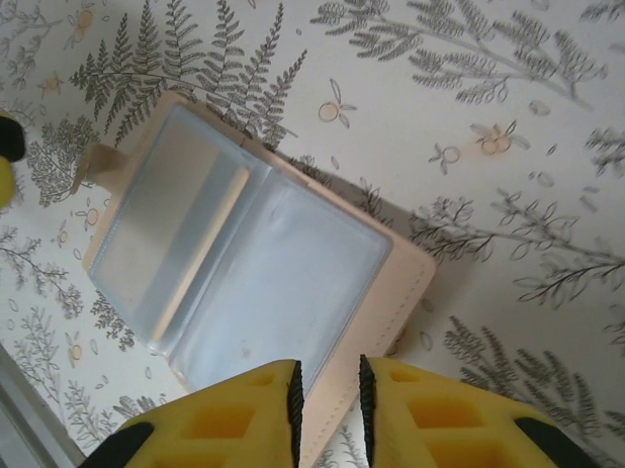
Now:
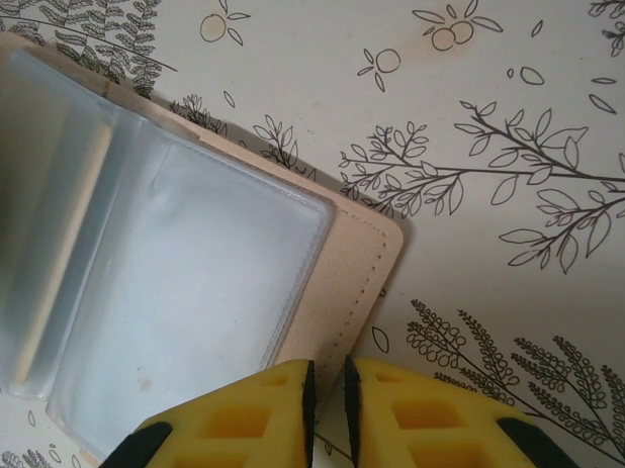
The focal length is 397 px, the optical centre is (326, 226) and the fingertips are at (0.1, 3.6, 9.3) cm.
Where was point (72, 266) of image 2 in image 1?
[204, 264]
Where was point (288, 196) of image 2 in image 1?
[362, 232]
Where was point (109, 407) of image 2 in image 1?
[218, 366]
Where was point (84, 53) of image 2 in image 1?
[227, 113]
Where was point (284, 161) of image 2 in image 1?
[370, 211]
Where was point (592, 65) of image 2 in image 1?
[584, 179]
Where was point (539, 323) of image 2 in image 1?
[535, 341]
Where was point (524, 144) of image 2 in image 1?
[535, 223]
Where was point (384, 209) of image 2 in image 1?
[437, 253]
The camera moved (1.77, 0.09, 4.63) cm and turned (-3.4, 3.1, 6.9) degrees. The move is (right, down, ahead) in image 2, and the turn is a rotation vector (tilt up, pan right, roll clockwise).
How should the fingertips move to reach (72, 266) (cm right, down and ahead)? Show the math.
Match in image 1: (204, 264)
Lens distortion: small
Without the rotation = (204, 264) rotated by (3.4, -3.1, -6.9) degrees = (185, 257)
Parallax in x = 185 - 72 = 113 px
Pixels from centre = 185 - 326 = -141 px
Depth = (focal length × move right - pixels from centre × move ahead) / parallax = (397 × 1.77 - (-141) × 4.63) / 113 = (702.69 - (-652.83)) / 113 = 1355.52 / 113 = 12.0 cm
Right of the camera = (x - centre x) × depth / focal length = (72 - 326) × 12.0 / 397 = -7.7 cm
Down from the camera = (y - centre y) × depth / focal length = (266 - 226) × 12.0 / 397 = 1.2 cm
From the fingertips = (right, down, depth) - fingertips = (-7.7, 1.2, 12.0) - (0.1, 3.6, 9.3) = (-7.8, -2.4, 2.7) cm
Is that point where the fingertips would close? no
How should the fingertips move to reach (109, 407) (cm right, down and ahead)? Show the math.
Match in image 1: (218, 366)
Lens distortion: small
Without the rotation = (218, 366) rotated by (3.4, -3.1, -6.9) degrees = (213, 355)
Parallax in x = 213 - 109 = 104 px
Pixels from centre = 213 - 326 = -113 px
Depth = (focal length × move right - pixels from centre × move ahead) / parallax = (397 × 1.77 - (-113) × 4.63) / 104 = (702.69 - (-523.19)) / 104 = 1225.88 / 104 = 11.8 cm
Right of the camera ≈ -6.6 cm
Down from the camera ≈ 5.5 cm
From the fingertips = (right, down, depth) - fingertips = (-6.6, 5.5, 11.8) - (0.1, 3.6, 9.3) = (-6.7, 1.9, 2.5) cm
Is that point where the fingertips would close? no
